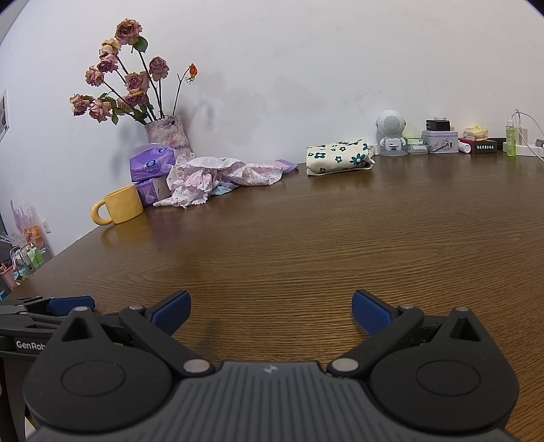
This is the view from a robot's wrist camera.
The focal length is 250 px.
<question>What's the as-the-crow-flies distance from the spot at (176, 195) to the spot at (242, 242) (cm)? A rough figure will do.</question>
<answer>33 cm</answer>
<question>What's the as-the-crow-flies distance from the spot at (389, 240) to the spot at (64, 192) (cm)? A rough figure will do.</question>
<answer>154 cm</answer>
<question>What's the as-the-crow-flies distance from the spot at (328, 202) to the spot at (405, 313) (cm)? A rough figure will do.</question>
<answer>32 cm</answer>
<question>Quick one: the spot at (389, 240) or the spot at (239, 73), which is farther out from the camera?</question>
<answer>the spot at (239, 73)</answer>
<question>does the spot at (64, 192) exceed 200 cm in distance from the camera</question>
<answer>no</answer>
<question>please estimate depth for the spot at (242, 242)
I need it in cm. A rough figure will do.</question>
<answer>31 cm</answer>
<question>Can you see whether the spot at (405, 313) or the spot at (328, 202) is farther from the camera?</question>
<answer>the spot at (328, 202)</answer>
